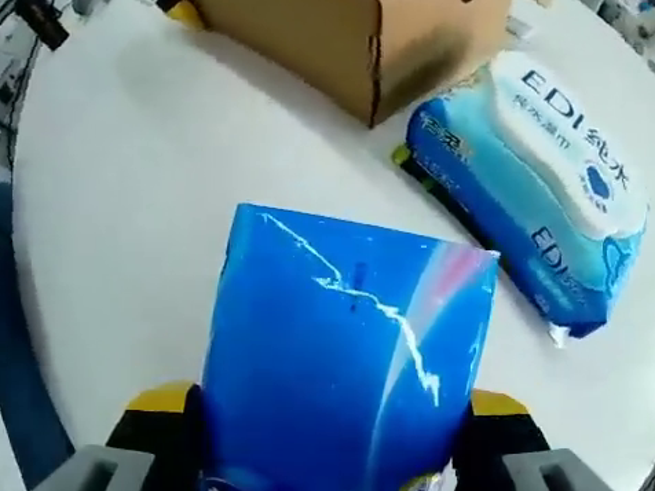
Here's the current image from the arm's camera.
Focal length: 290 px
**Question:** What's the camera's distance to point column 346, row 244? (in centimetres)
**Answer:** Looks like 7.9 cm.

**Question:** How far from the camera would you say point column 405, row 424 is? (in centimetres)
**Answer:** I'd say 6.8 cm.

**Question:** I want the one farther from the camera, point column 441, row 72 or point column 204, row 32.
**Answer:** Point column 204, row 32, it's more distant.

